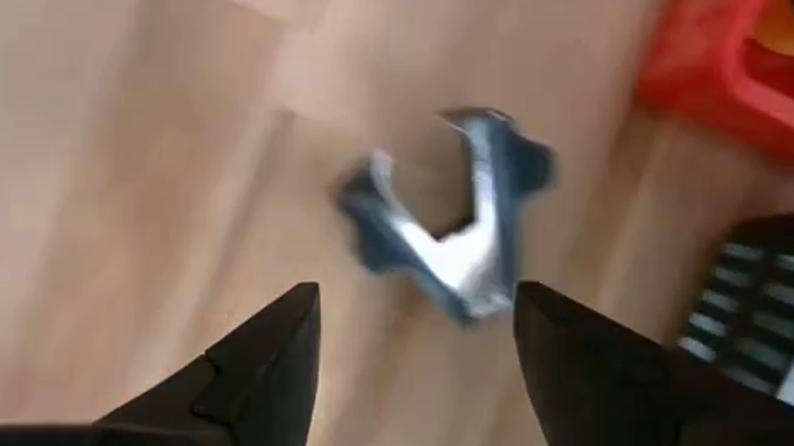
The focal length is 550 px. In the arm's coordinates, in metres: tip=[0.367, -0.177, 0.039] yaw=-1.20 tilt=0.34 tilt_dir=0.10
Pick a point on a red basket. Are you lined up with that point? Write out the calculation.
Red basket: at (791, 104)
Where the gripper would land: (398, 271)
Gap right in the picture: about 0.066 m
Gap up in the picture: about 0.038 m
Picture right, in the arm's axes = (cos(yaw), sin(yaw)) = (cos(-1.20), sin(-1.20)) = (0.362, -0.932)
Picture up, in the arm's axes = (-sin(yaw), cos(yaw)) = (0.932, 0.362)
Move = gap right * picture right + gap up * picture up = 0.066 * (0.362, -0.932) + 0.038 * (0.932, 0.362) = (0.059, -0.048) m
New position = tip + move = (0.367, -0.177) + (0.059, -0.048) = (0.426, -0.225) m
Length of the move = sqrt(0.059^2 + (-0.048)^2) = 0.076 m
Lined up (within 0.02 m)? 0.076 >= 0.02, so no
